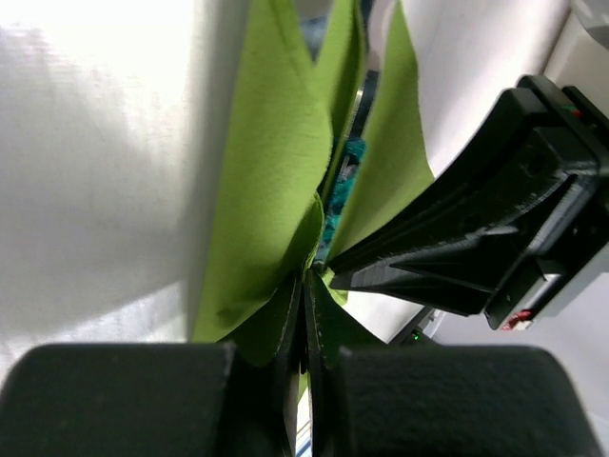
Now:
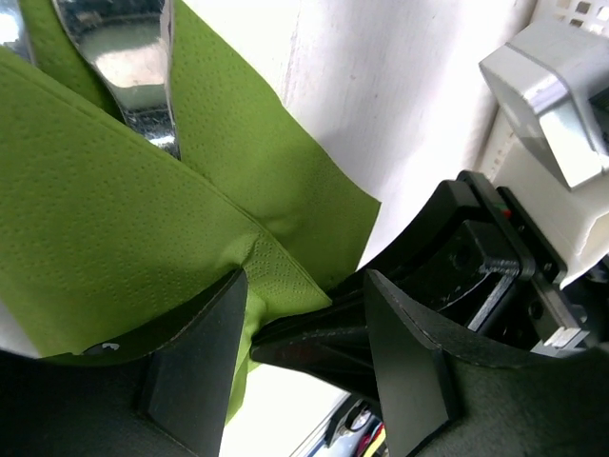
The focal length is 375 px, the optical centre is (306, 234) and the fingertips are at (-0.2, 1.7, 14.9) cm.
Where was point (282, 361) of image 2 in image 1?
[358, 285]
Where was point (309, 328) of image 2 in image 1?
[383, 252]
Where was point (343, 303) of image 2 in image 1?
[413, 224]
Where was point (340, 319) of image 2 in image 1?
[412, 240]
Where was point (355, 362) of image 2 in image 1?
[429, 277]
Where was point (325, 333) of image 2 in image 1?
[399, 255]
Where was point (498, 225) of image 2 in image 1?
[570, 127]
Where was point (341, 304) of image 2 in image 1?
[411, 226]
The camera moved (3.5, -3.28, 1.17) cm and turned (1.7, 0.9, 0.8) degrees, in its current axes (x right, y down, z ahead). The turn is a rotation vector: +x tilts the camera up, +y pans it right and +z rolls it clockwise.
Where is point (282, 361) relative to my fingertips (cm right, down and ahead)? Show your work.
Same point in image 1: (358, 285)
Lens distortion: small
With the camera's turn undone = (358, 285) rotated by (-1.7, -0.9, -0.8) degrees = (353, 296)
Parallax in x = 353 - 282 = 71 px
Pixels from centre = 353 - 306 = 47 px
Depth = (focal length * move right - pixels from centre * move ahead) / parallax = (375 * 3.5 - 47 * 1.17) / 71 = (1312.5 - 54.99) / 71 = 1257.51 / 71 = 17.7 cm
Right of the camera = (x - centre x) * depth / focal length = (282 - 306) * 17.7 / 375 = -1.1 cm
Down from the camera = (y - centre y) * depth / focal length = (361 - 234) * 17.7 / 375 = 6.0 cm
From the fingertips = (right, down, depth) - fingertips = (-1.1, 6.0, 17.7) - (-0.2, 1.7, 14.9) = (-0.9, 4.3, 2.8) cm
Between the fingers? no
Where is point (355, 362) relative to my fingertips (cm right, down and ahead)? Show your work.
Same point in image 1: (429, 277)
Lens distortion: small
With the camera's turn undone = (429, 277) rotated by (-1.7, -0.9, -0.8) degrees = (424, 286)
Parallax in y = 286 - 362 = -76 px
Pixels from centre = 286 - 234 = 52 px
Depth = (focal length * move down - pixels from centre * move ahead) / parallax = (375 * (-3.28) - 52 * 1.17) / (-76) = (-1230 - 60.84) / (-76) = -1290.84 / (-76) = 17.0 cm
Right of the camera = (x - centre x) * depth / focal length = (355 - 306) * 17.0 / 375 = 2.2 cm
Down from the camera = (y - centre y) * depth / focal length = (362 - 234) * 17.0 / 375 = 5.8 cm
From the fingertips = (right, down, depth) - fingertips = (2.2, 5.8, 17.0) - (-0.2, 1.7, 14.9) = (2.4, 4.1, 2.1) cm
Between the fingers? no
